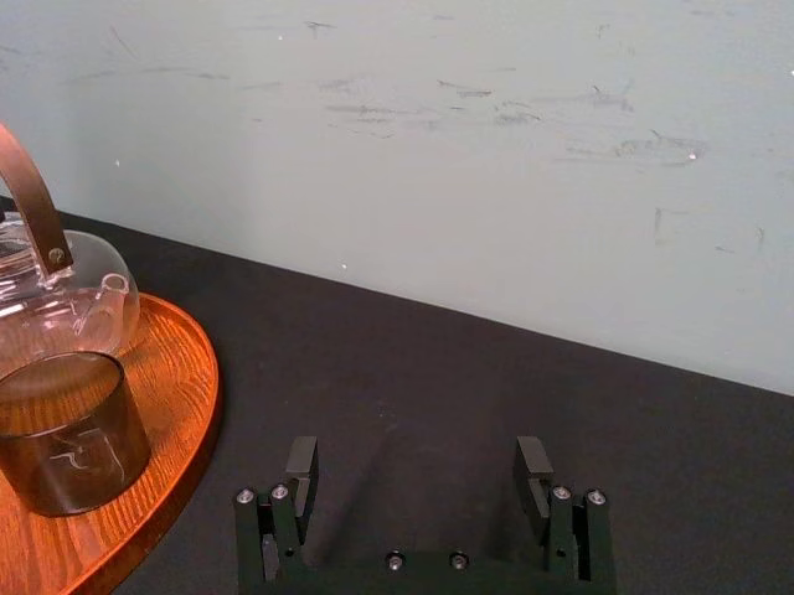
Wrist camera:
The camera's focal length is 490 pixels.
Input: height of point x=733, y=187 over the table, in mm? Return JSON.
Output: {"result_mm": 136}
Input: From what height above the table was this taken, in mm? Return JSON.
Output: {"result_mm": 231}
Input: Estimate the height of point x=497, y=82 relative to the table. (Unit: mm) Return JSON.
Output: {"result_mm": 187}
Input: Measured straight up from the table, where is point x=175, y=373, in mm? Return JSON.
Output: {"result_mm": 0}
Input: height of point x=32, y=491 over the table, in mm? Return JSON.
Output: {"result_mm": 25}
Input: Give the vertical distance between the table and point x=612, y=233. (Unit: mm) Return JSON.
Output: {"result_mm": 92}
